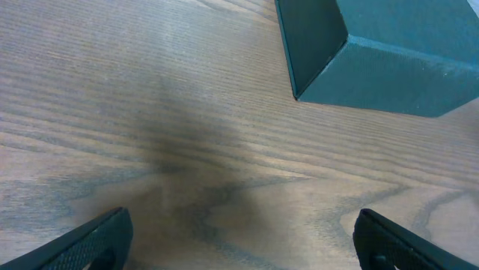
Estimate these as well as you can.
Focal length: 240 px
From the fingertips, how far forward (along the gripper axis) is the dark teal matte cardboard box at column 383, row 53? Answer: 5.1 inches
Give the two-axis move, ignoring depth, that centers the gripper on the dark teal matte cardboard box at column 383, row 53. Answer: 4.5 inches right, 1.8 inches up
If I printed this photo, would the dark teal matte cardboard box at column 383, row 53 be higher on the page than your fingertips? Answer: yes
